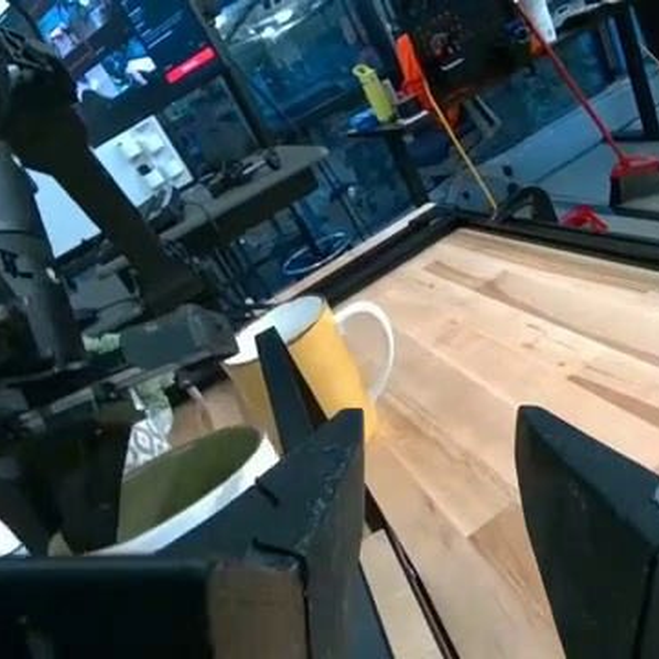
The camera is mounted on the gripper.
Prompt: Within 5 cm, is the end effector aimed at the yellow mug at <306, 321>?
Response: nope

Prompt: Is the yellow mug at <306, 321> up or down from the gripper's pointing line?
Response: down

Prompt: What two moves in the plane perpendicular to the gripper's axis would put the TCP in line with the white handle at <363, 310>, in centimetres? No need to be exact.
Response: 3 cm left; 9 cm down

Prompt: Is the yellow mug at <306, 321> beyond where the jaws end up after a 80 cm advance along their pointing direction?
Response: nope

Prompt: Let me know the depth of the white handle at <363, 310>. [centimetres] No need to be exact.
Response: roughly 47 cm

